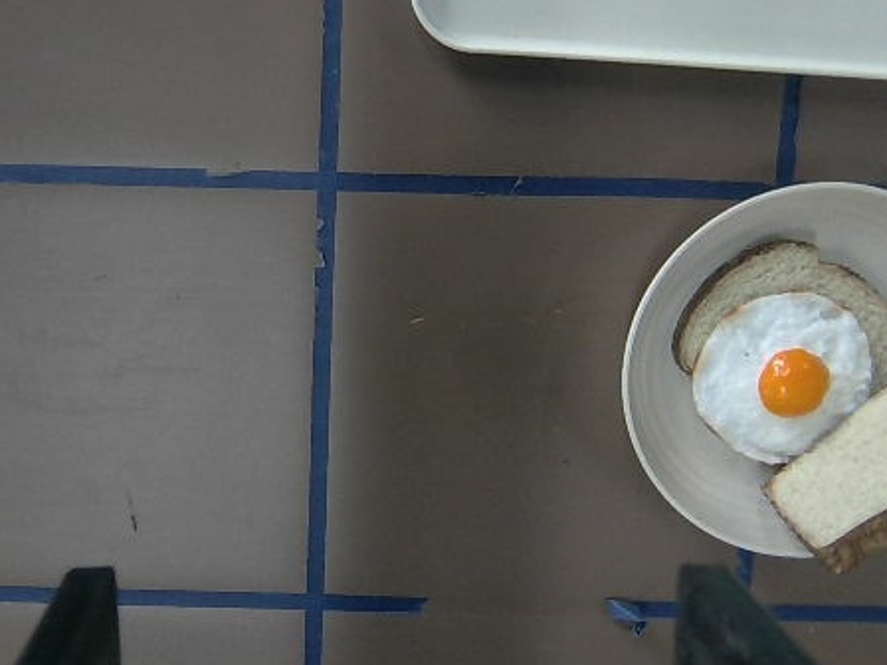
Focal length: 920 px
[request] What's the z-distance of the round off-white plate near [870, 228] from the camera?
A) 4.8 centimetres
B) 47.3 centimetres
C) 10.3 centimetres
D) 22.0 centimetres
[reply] B) 47.3 centimetres
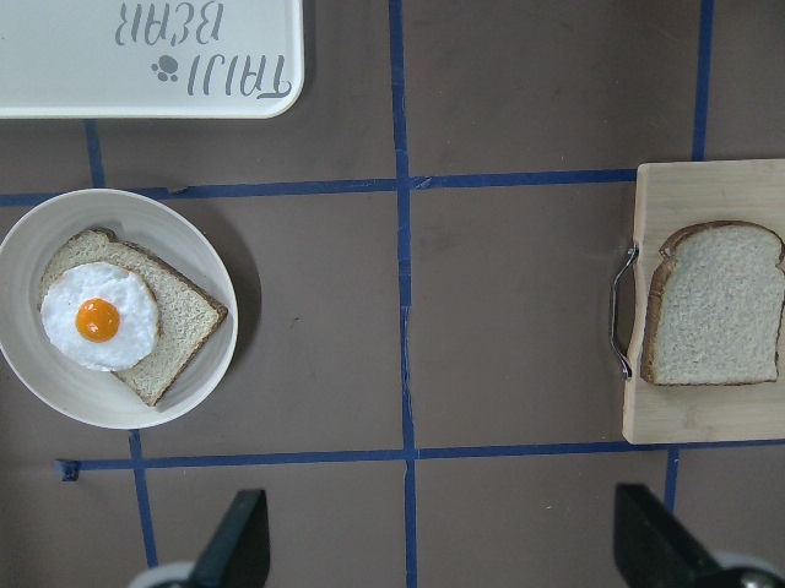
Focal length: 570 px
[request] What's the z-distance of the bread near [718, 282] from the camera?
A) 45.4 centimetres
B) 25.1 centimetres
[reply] A) 45.4 centimetres
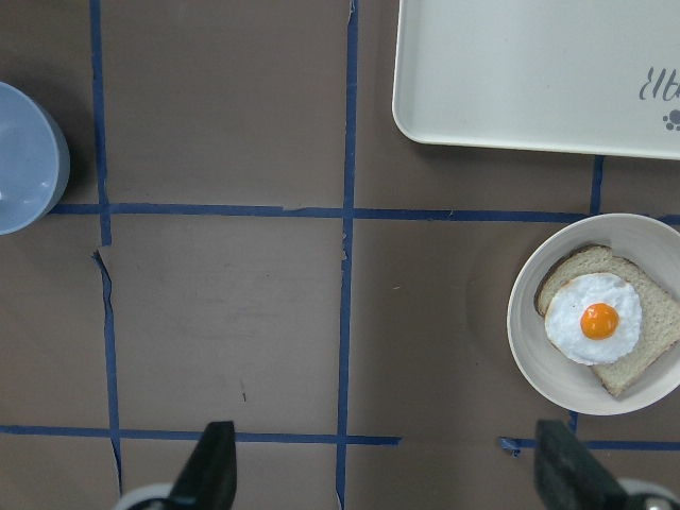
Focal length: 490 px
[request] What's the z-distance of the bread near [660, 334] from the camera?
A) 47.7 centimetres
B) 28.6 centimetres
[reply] A) 47.7 centimetres
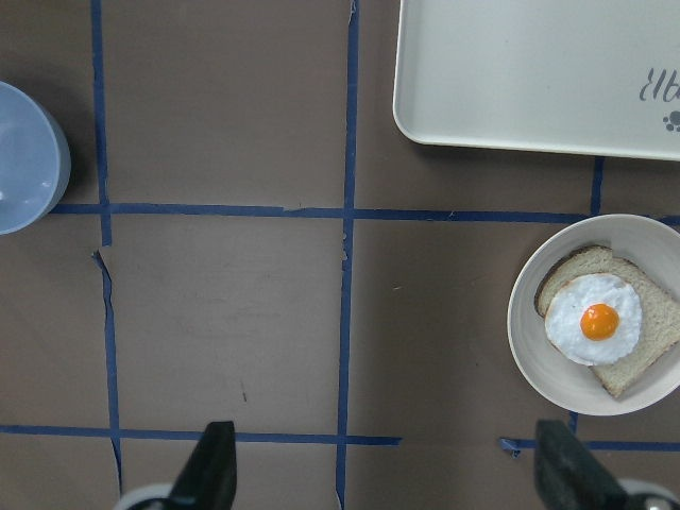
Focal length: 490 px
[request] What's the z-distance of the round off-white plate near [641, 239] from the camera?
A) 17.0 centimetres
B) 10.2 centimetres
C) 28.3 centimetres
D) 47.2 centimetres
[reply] D) 47.2 centimetres
